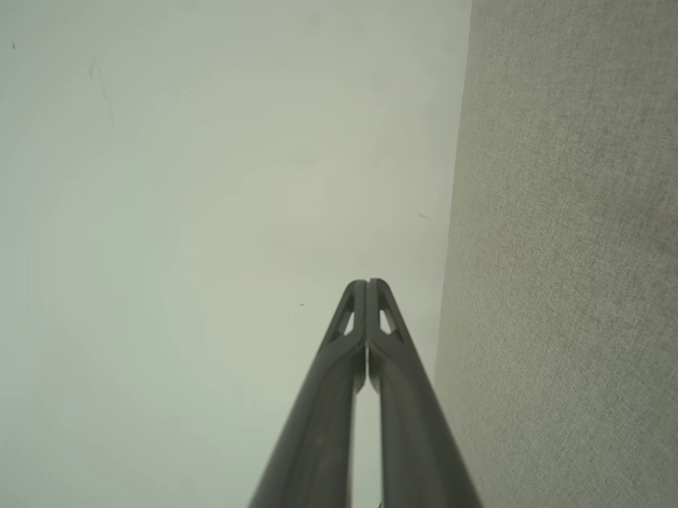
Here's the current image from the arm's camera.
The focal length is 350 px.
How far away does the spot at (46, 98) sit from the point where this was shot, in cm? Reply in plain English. From where the picture was taken, the spot at (46, 98) is about 48.5 cm away.
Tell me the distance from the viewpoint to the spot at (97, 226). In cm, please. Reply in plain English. The spot at (97, 226) appears at a camera distance of 53.7 cm.
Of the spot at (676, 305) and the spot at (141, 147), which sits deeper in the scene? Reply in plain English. In this photo, of the spot at (676, 305) and the spot at (141, 147), the more distant one is the spot at (141, 147).
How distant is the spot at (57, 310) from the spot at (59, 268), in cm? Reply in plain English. A straight line from the spot at (59, 268) to the spot at (57, 310) would be 7.3 cm long.
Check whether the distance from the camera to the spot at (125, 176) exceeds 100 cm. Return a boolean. false
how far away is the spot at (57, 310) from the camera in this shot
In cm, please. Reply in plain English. The spot at (57, 310) sits 57.7 cm from the camera.
